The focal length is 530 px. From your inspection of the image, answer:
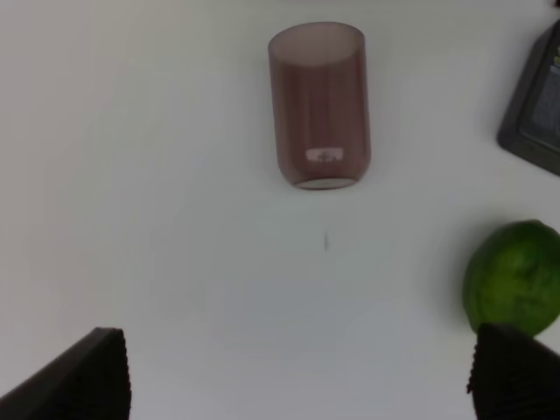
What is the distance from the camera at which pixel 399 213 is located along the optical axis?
1.316 feet

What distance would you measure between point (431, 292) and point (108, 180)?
0.825 ft

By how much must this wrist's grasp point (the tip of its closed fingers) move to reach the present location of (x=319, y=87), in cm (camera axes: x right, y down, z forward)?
(2.0, -11.2, 22.5)

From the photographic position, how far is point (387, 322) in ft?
1.267

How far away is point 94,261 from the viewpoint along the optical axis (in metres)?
0.379

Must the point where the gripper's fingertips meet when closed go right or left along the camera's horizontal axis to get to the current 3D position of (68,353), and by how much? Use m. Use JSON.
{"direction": "left", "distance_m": 0.045}

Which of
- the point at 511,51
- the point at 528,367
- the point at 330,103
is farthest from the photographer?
the point at 511,51

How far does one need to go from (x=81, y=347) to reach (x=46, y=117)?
334 mm

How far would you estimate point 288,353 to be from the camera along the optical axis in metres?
0.377

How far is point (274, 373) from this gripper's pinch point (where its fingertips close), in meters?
0.263

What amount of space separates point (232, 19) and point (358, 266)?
216mm

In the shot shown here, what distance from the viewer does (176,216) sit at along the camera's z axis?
0.389m

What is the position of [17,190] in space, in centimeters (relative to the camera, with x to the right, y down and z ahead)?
(-19.1, -1.6, 38.4)

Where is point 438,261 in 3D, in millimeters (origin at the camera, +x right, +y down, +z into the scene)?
(115, 36, 397)

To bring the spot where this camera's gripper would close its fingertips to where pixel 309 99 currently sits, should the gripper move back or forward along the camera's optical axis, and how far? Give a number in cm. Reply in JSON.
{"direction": "forward", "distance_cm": 22.5}

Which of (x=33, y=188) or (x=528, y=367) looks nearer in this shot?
(x=528, y=367)

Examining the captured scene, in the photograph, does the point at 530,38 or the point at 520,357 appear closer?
the point at 520,357

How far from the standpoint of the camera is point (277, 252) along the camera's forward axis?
390mm

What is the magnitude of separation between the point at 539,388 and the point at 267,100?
1.121ft

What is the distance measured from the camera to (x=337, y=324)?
0.383m

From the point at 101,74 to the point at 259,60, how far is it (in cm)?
12.0

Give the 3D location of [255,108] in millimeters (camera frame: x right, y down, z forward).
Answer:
(-22, -81, 409)

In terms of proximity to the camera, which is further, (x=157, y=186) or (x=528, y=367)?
(x=157, y=186)

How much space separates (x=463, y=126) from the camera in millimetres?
417

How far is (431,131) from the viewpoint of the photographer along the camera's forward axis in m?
0.415

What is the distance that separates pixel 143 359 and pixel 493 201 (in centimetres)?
28.1

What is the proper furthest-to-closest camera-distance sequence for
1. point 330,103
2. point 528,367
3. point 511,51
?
1. point 511,51
2. point 330,103
3. point 528,367
